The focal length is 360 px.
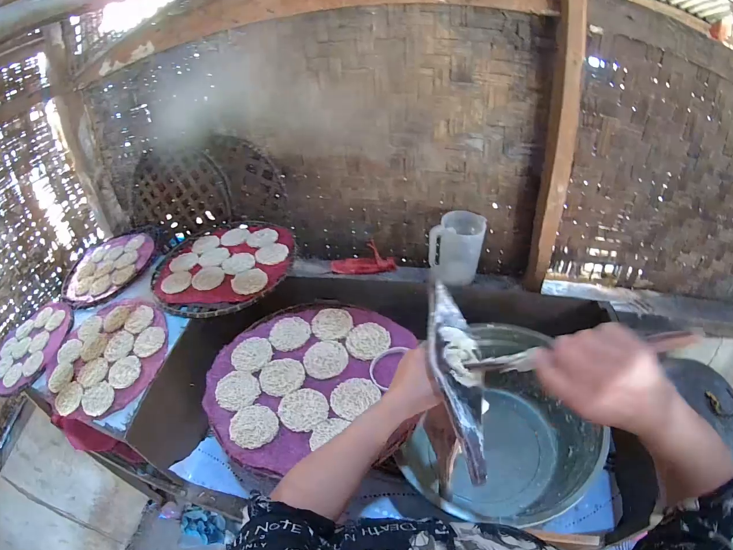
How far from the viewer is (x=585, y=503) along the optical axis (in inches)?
19.66

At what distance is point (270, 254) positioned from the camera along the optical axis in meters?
0.83

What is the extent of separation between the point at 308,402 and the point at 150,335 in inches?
14.92

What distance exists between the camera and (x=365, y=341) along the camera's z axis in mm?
641

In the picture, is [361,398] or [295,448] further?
[361,398]

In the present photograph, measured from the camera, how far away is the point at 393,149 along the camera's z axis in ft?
2.62

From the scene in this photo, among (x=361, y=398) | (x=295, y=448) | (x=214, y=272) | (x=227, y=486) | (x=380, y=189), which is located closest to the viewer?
(x=295, y=448)

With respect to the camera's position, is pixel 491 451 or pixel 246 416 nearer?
pixel 246 416

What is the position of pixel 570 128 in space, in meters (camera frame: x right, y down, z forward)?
(0.410, -0.302, 0.590)

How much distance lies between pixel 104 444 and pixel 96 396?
0.22 metres

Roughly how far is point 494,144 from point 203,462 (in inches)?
38.02

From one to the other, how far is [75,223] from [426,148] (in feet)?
4.10

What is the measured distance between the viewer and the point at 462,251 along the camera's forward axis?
2.854 ft

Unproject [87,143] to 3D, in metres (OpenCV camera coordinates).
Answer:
(-0.980, -0.478, 0.896)

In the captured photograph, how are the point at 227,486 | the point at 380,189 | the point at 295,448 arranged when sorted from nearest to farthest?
1. the point at 295,448
2. the point at 227,486
3. the point at 380,189

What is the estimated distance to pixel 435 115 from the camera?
0.72 metres

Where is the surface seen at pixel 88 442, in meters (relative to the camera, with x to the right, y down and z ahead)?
(-0.696, 0.406, 0.605)

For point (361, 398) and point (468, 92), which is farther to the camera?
point (468, 92)

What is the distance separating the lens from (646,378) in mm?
199

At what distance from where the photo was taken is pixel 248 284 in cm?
73.9

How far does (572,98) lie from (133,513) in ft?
6.68

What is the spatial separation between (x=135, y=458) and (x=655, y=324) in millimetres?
1410

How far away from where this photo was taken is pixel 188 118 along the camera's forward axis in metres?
0.85
